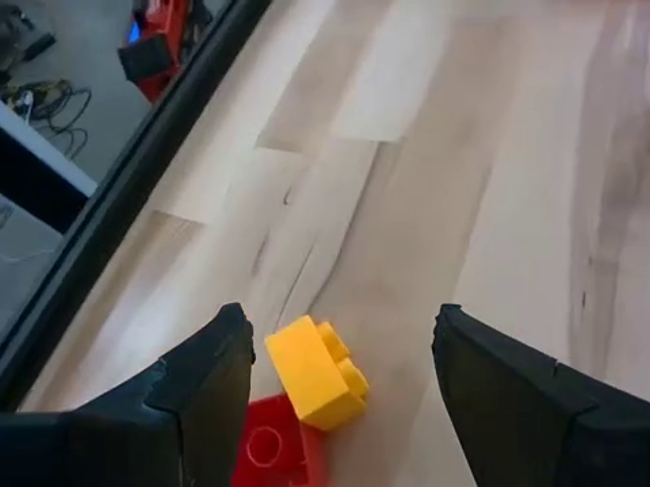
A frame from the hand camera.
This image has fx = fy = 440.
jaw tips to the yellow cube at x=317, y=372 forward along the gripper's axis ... 3 cm
